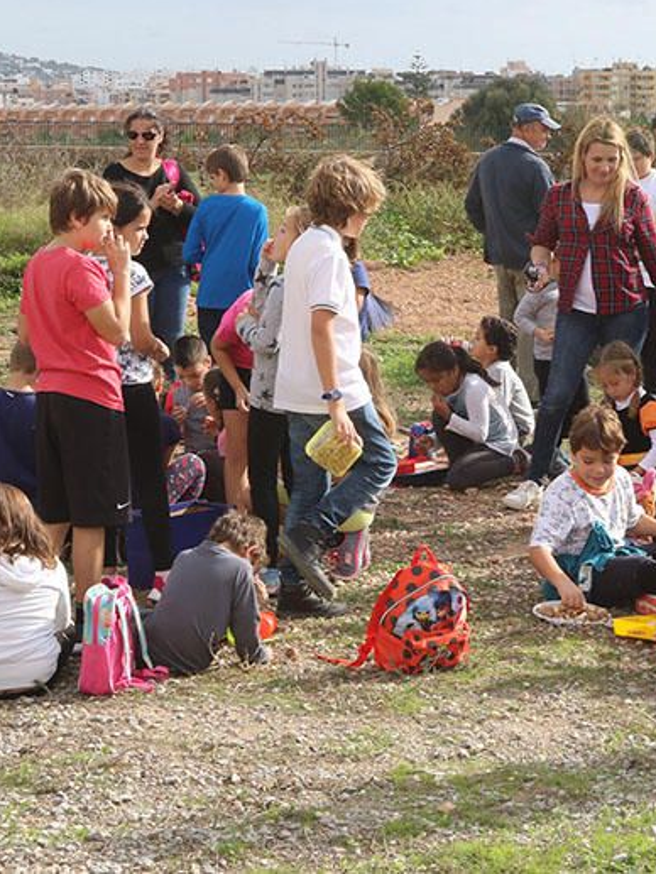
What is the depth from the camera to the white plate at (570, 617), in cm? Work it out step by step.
Opposite edges: (531, 611), (610, 618)
True span across the view ~ 29.7 cm
Span in pixels = sqrt((610 - 531)**2 + (618 - 611)**2) = 79 px
Focal length ~ 1670 px
Distance from the camera = focal length * true span / span in pixels = 1670 * 29.7 / 79 = 627.8 cm
